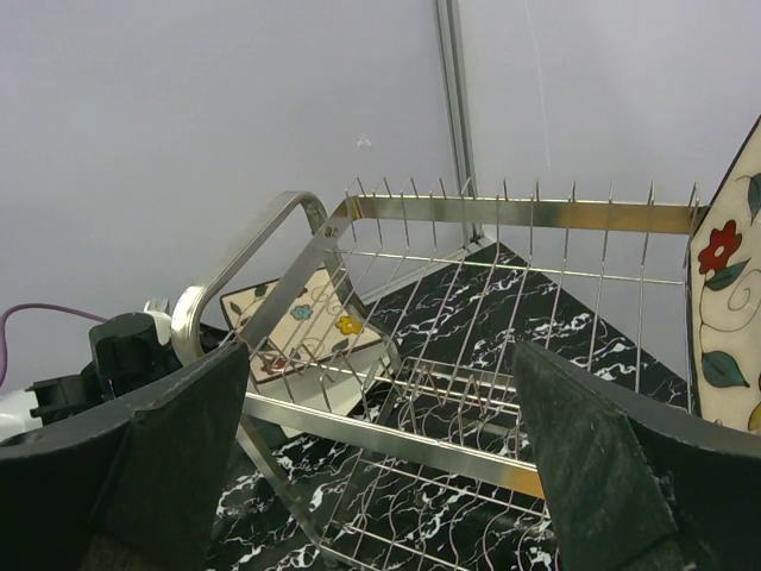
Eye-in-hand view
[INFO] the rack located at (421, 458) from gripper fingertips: 0.150m
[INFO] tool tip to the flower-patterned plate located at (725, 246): 0.291m
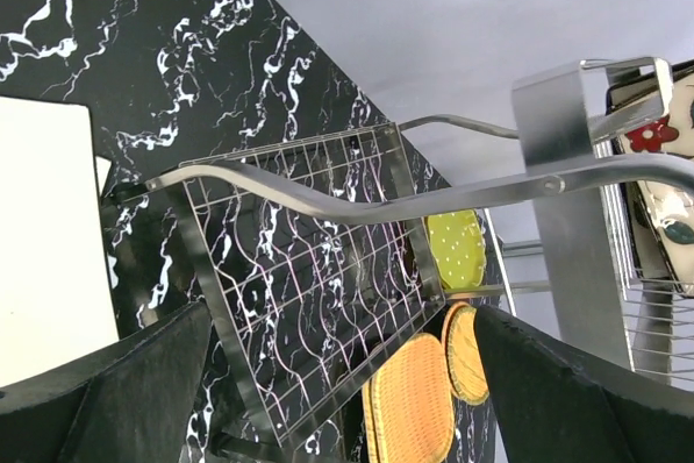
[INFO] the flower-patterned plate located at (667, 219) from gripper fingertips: 0.430m
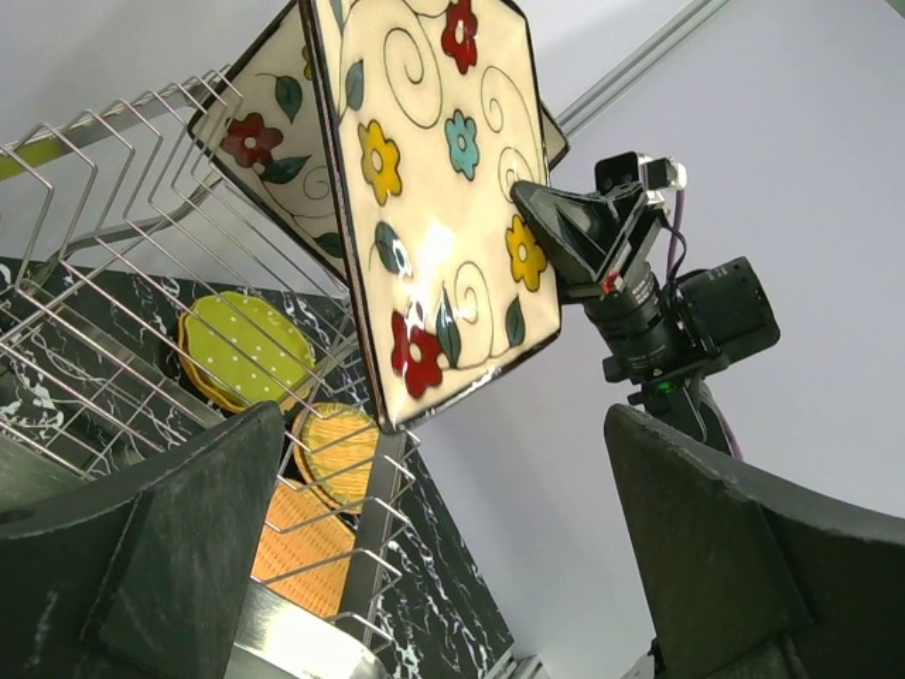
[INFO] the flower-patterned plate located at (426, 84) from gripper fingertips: 0.180m
